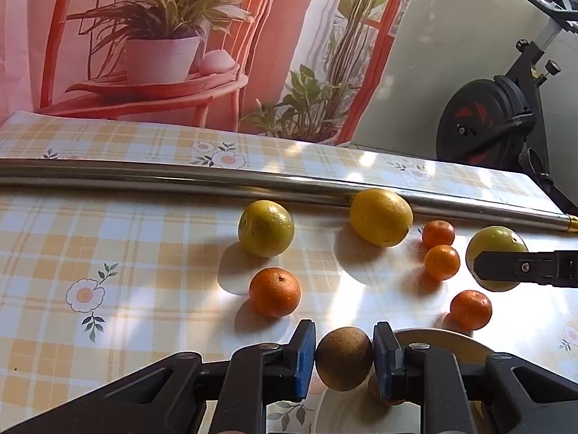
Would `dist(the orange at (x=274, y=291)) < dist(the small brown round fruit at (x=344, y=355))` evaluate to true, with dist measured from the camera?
no

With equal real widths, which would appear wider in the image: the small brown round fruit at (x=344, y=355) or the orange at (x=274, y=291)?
the small brown round fruit

